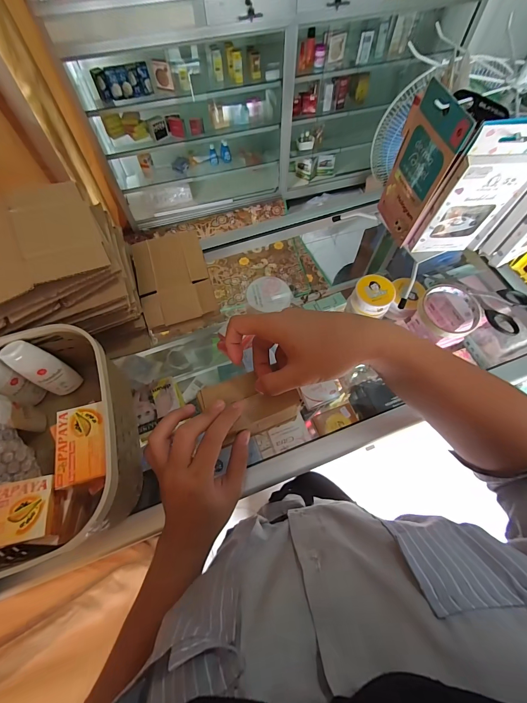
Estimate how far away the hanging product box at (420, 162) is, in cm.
33.5
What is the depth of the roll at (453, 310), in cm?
43.8
